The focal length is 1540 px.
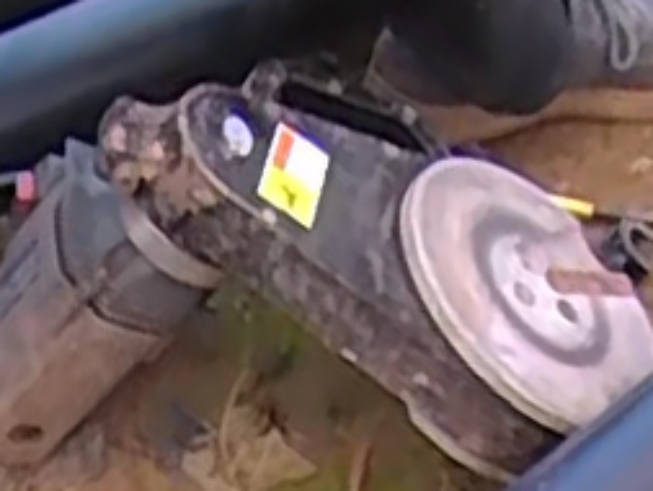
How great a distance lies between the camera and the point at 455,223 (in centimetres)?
78.2

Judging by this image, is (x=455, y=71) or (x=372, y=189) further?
(x=455, y=71)

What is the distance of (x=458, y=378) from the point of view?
28.83 inches

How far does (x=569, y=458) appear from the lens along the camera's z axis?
65.9 cm

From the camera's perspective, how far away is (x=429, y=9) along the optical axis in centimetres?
86.0

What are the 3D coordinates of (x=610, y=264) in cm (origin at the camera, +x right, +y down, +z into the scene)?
(16.2, 1.1, 87.0)

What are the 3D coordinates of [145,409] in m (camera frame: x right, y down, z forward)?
(-0.100, 0.091, 0.863)

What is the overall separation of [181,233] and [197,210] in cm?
1.7

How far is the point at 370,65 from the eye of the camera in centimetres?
105.7

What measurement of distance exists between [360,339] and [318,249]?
0.154 feet

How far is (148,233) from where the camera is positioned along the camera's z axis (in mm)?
721

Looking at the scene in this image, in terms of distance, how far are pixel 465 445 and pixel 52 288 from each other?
8.48 inches

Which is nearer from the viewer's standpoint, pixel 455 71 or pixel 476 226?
pixel 476 226

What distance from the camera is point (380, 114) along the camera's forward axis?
0.827 meters

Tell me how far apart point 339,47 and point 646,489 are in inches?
19.25

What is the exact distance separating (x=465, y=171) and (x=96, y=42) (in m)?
0.243

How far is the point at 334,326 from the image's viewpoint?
727 millimetres

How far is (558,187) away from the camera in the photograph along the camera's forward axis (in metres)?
1.004

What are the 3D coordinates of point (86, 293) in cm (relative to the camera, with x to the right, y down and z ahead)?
(-11.5, 2.3, 75.1)

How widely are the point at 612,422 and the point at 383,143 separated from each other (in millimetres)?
209
